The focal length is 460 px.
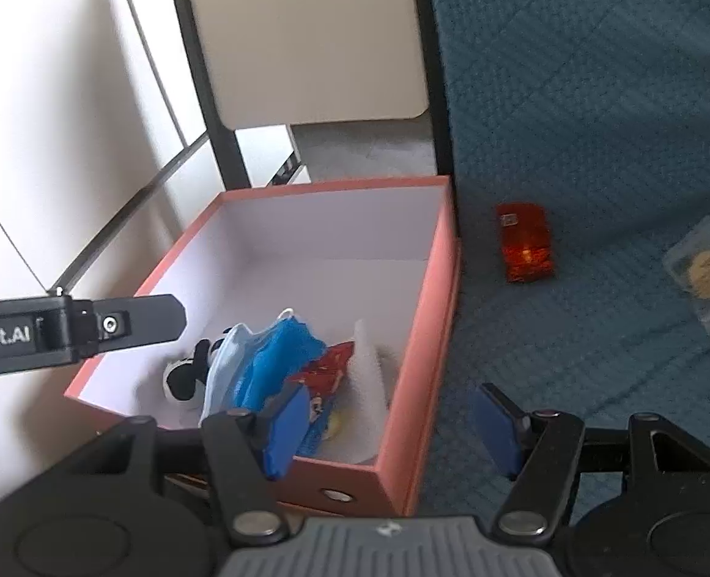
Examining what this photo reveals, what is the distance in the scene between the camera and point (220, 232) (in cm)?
57.4

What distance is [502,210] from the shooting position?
0.45 meters

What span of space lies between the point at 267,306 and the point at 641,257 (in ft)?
1.47

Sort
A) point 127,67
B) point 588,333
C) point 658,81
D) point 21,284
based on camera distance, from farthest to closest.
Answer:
1. point 127,67
2. point 21,284
3. point 588,333
4. point 658,81

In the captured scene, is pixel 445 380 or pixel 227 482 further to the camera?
pixel 445 380

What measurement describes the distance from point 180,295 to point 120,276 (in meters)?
0.19

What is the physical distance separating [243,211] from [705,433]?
58.0 cm

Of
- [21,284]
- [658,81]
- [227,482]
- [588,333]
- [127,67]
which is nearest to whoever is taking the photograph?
[227,482]

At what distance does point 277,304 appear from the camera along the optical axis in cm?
55.4

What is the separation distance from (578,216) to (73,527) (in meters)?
0.49

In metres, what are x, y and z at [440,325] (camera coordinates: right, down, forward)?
(0.079, 0.034, 0.409)

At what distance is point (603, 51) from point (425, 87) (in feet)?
0.62

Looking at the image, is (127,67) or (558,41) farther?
(127,67)

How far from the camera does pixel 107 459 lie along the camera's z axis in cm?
7.4

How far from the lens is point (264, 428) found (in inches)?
3.71

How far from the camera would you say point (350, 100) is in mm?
482

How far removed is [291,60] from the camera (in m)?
0.48

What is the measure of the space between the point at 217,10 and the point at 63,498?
0.57m

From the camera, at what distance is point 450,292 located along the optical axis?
1.491 feet

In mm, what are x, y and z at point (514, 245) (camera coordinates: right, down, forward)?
(174, -48, 472)

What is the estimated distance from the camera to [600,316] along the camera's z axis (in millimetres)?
420

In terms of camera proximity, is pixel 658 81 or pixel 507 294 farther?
pixel 507 294

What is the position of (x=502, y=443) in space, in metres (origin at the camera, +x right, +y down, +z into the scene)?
(0.034, 0.036, 0.097)
